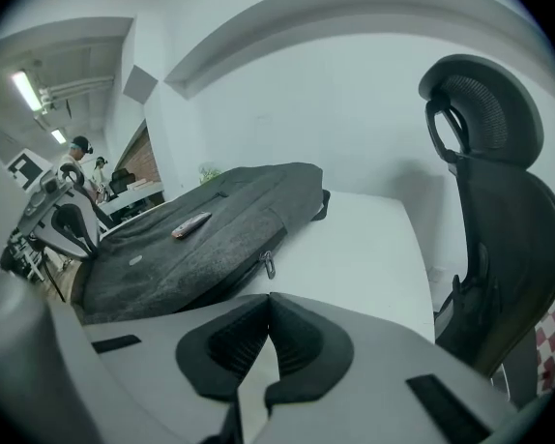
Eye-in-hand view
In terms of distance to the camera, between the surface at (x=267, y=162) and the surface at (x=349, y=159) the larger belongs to the surface at (x=267, y=162).
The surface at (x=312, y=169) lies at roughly 26 cm from the camera.
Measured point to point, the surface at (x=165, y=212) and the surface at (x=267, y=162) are 54 cm apart.
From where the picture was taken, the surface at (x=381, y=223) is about 24 cm away.
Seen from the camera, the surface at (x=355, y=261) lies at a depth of 18 cm.
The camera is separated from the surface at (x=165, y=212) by 28 cm.
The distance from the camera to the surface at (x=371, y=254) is 18 cm.
